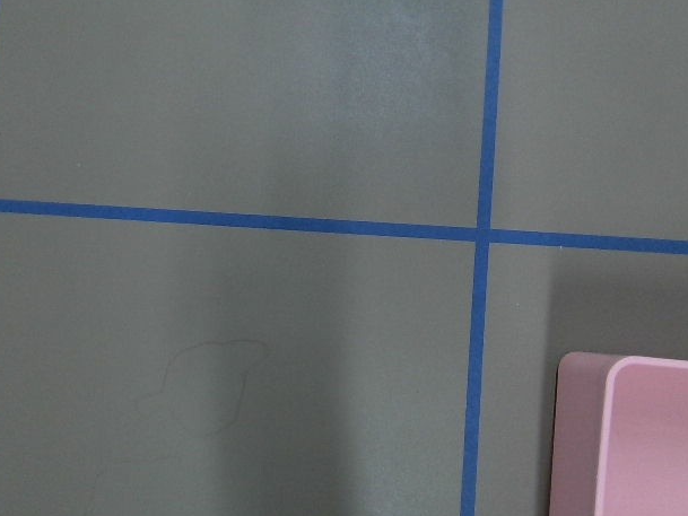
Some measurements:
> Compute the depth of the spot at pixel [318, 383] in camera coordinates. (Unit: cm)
38.2 cm.
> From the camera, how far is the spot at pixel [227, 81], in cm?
40.1 cm.
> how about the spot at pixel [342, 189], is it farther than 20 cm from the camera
Yes.
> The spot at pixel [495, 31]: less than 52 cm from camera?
Yes.
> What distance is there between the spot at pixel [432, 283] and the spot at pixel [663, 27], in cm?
25.6 cm.
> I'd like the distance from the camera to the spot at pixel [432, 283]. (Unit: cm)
38.1 cm.
